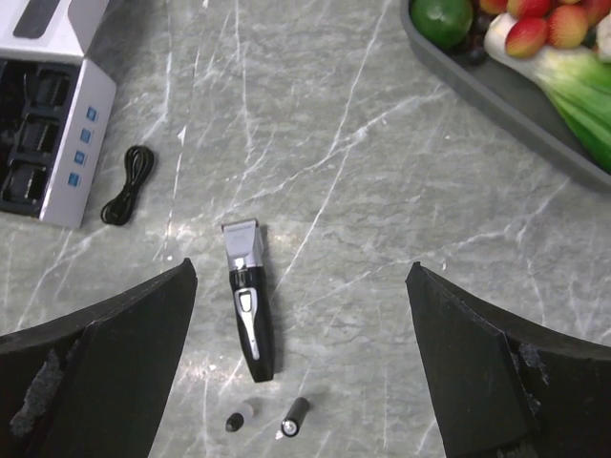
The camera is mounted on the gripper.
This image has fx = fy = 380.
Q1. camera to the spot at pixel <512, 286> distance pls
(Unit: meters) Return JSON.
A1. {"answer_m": 0.41}

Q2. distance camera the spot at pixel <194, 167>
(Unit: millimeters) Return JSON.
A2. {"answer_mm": 484}

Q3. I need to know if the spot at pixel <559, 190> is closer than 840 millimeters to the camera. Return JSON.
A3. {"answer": true}

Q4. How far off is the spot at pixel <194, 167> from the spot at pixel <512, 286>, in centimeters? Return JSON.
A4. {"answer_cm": 40}

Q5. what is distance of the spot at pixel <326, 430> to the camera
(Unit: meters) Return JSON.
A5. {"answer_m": 0.41}

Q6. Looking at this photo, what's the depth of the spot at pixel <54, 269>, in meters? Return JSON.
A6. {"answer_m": 0.49}

